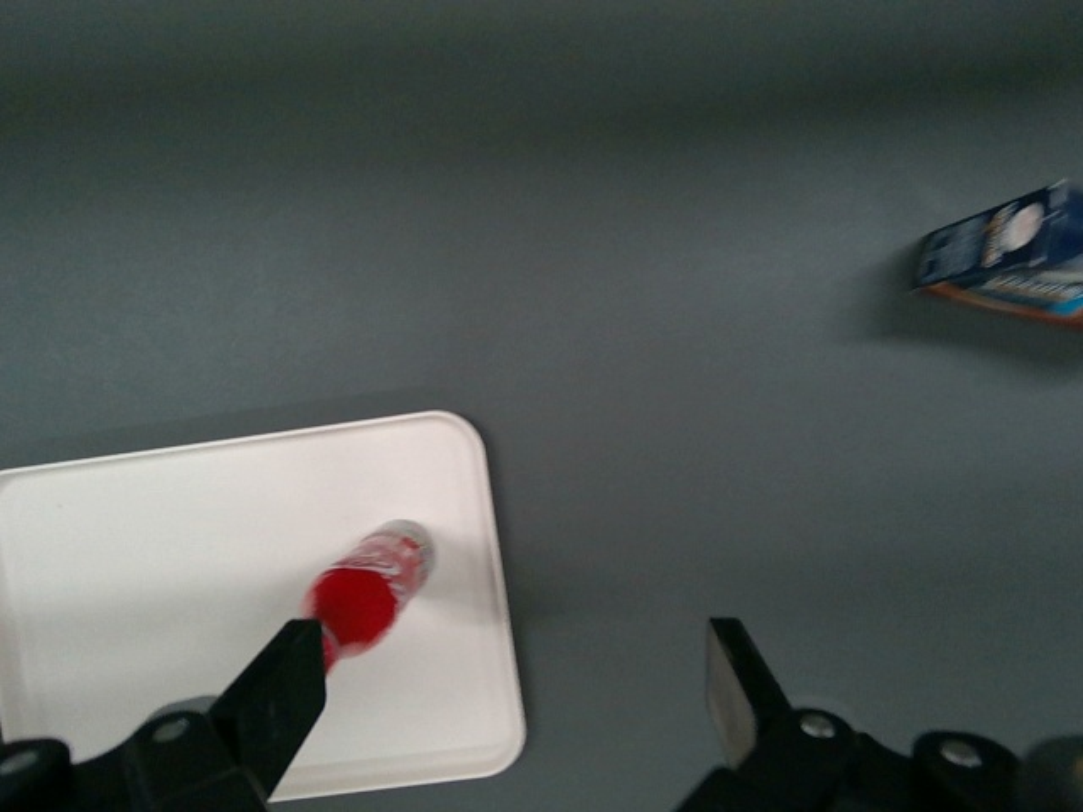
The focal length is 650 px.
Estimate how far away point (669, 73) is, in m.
0.455
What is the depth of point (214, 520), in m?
0.472
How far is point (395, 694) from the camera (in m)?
0.475
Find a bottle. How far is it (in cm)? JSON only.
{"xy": [359, 596], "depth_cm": 34.6}
